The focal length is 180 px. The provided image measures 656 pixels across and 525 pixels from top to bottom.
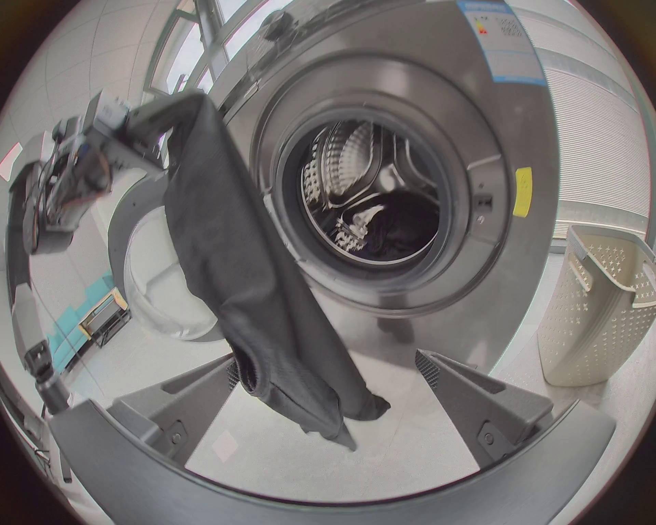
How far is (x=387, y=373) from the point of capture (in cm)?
45.8

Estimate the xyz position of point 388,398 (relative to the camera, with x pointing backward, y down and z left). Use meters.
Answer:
(-0.393, 0.368, -0.162)

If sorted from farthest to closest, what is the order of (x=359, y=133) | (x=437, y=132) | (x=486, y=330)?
1. (x=359, y=133)
2. (x=486, y=330)
3. (x=437, y=132)

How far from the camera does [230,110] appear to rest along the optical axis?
0.264 m

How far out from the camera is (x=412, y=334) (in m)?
0.348

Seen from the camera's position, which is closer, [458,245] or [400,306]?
[458,245]

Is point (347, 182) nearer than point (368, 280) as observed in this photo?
No

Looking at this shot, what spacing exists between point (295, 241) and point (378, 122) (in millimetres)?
283

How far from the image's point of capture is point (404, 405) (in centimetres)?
36.1

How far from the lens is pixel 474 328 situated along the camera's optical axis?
252mm

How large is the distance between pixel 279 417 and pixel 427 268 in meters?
0.568

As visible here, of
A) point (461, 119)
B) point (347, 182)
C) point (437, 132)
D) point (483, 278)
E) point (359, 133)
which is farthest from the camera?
point (347, 182)

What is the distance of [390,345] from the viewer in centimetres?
41.5

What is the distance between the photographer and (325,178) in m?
0.591

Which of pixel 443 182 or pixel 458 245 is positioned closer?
pixel 443 182

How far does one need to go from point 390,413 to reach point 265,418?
368 mm

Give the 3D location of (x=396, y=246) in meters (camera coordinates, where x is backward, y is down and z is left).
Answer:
(-0.394, -0.034, -0.156)

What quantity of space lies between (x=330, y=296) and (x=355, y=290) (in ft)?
0.265

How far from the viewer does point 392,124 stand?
0.171 metres

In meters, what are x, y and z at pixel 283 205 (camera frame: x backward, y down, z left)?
(-0.349, -0.114, 0.091)

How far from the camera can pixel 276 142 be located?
0.273m

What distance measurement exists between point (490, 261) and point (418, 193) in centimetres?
31.8

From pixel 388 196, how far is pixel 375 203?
5.4 centimetres
